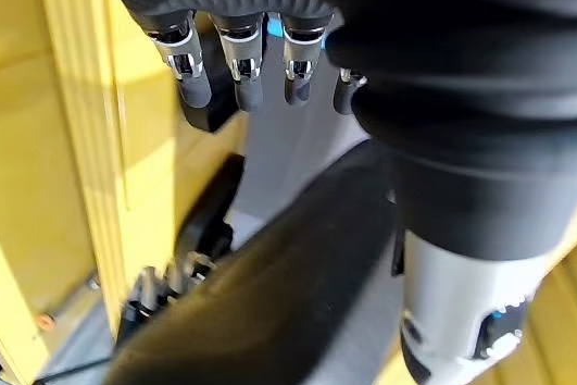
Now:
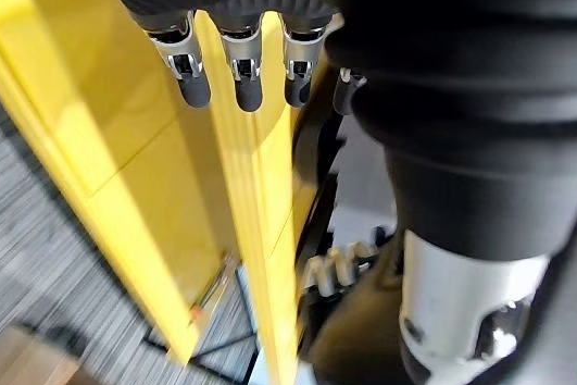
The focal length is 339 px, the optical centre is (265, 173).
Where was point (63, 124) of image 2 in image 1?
out of view
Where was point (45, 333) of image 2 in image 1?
out of view
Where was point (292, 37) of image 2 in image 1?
on the gripper
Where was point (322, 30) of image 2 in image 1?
on the gripper
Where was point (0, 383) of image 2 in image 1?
out of view
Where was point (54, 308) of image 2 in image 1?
out of view
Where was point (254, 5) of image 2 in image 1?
on the gripper
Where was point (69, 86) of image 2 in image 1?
out of view
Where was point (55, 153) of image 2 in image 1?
out of view
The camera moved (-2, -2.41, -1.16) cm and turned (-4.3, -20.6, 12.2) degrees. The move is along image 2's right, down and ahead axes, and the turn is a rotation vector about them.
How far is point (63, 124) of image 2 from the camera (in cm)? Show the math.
In image 1: out of view, so can't triangulate
Estimated depth ≈ 55.5 cm
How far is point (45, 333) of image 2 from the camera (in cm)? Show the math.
In image 1: out of view, so can't triangulate
Estimated depth ≈ 79.3 cm
